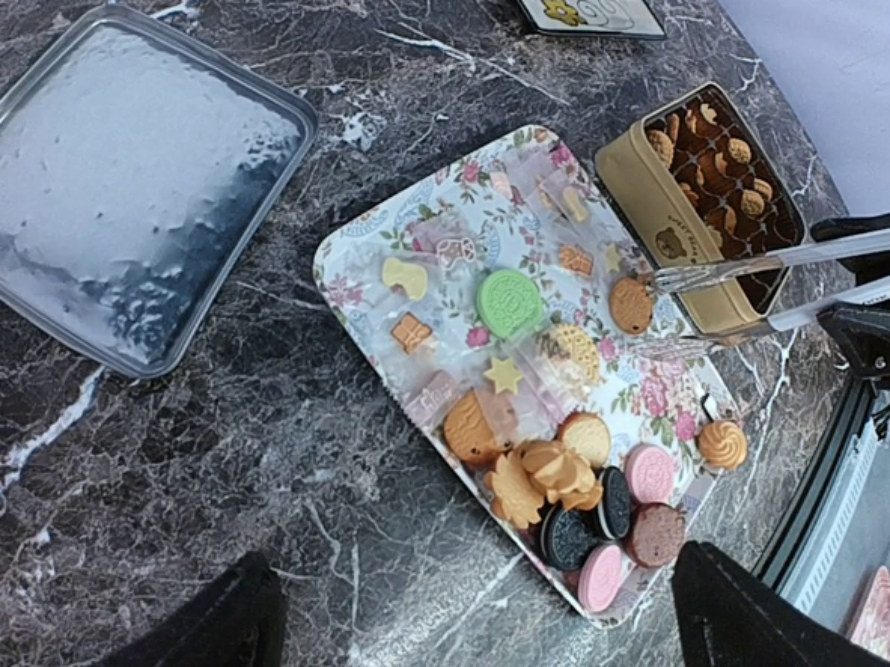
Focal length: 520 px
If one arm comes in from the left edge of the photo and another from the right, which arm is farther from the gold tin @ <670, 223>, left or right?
Left
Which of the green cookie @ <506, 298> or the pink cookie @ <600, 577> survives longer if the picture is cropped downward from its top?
The pink cookie
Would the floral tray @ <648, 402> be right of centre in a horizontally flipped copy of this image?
No
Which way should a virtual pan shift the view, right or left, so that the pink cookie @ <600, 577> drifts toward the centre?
Right
